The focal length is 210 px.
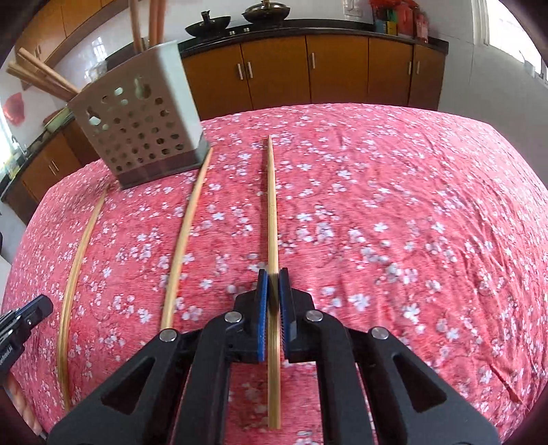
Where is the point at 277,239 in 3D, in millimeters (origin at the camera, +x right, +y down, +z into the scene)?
(3, 12, 152)

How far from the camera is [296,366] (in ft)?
0.32

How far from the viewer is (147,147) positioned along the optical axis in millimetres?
194

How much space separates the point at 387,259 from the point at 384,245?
0.01 metres

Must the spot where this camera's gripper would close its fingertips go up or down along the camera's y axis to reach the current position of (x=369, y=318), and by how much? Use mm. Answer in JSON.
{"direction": "down", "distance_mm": 21}

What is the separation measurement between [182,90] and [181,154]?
71mm

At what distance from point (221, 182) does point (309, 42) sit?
1257 millimetres

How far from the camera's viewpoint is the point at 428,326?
0.311 feet

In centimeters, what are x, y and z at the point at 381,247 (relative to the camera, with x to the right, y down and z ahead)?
(7.6, 1.8, 13.6)

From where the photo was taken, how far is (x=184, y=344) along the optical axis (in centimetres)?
6.2

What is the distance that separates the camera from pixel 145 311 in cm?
12.5

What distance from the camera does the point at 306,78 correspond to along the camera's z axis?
1.09 m

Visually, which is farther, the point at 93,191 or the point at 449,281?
the point at 93,191

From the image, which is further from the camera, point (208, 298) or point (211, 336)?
point (208, 298)

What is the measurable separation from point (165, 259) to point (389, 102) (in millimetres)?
1702

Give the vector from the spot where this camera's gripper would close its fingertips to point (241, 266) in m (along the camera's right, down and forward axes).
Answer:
(-0.023, -0.006, 0.013)

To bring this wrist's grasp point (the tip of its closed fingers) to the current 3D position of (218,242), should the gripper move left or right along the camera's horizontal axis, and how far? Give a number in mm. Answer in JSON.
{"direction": "left", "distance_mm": 43}

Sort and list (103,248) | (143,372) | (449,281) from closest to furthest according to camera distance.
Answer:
(143,372), (449,281), (103,248)

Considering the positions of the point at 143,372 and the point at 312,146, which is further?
the point at 312,146

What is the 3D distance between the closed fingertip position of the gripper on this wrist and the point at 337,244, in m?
0.05

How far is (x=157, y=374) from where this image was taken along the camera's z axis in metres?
0.04

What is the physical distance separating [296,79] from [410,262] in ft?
4.37

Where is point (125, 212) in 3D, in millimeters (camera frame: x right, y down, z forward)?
(-168, -12, 198)

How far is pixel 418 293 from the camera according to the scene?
110 millimetres

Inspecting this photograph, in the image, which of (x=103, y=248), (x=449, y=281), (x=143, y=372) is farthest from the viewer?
(x=103, y=248)

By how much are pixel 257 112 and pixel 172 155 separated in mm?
161

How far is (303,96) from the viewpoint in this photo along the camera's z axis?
1.19 meters
